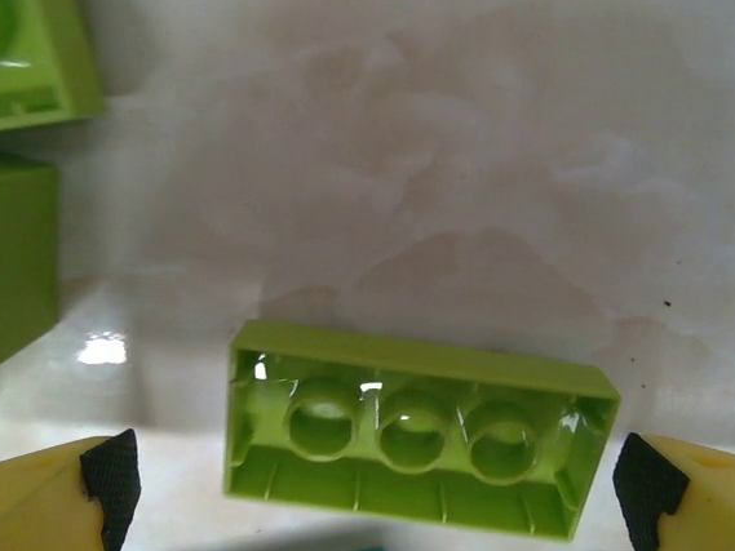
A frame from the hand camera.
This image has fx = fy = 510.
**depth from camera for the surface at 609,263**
Depth: 9 cm.

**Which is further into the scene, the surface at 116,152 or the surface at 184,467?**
The surface at 184,467 is the more distant one.

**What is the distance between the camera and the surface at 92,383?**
About 10 cm.

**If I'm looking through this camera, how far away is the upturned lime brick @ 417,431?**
Its depth is about 9 cm.

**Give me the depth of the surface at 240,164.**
About 9 cm.

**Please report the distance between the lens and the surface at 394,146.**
Somewhere near 8 cm.

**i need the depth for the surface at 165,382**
I'd say 10 cm.

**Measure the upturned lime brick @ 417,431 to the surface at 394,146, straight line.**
Around 5 cm.

